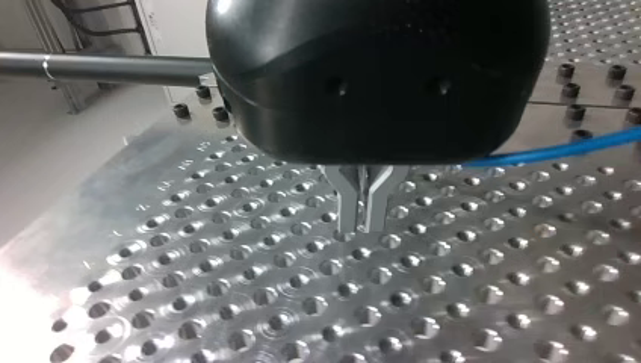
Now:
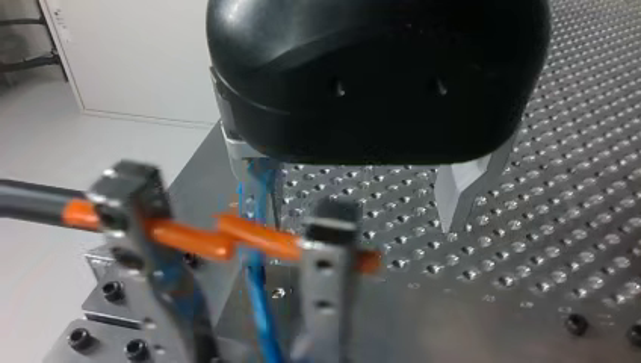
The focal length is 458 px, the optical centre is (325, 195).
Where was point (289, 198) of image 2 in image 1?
hidden
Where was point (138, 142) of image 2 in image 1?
hidden
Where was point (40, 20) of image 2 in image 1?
[135, 28]
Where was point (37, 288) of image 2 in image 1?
hidden
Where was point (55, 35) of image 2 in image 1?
[149, 36]
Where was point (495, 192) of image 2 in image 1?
hidden
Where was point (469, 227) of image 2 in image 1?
hidden
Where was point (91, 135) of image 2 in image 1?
hidden
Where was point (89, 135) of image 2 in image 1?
hidden
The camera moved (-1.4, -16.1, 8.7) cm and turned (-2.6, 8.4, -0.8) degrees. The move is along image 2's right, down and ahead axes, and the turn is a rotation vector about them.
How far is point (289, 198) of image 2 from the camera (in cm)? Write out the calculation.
Match in image 1: hidden, so can't triangulate
Depth ≈ 31.4 cm
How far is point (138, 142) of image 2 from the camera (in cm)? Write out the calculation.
Match in image 1: hidden, so can't triangulate
Depth ≈ 160.4 cm
